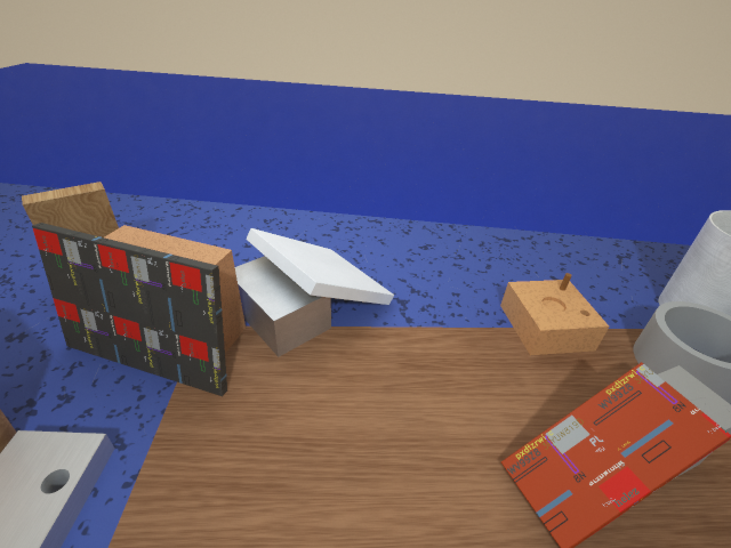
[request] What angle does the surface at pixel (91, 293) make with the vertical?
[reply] about 10 degrees
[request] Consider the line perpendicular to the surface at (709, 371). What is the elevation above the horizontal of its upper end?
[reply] about 0 degrees
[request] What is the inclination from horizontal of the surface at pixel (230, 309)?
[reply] about 90 degrees
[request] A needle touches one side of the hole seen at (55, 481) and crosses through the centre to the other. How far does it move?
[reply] about 1.6 centimetres
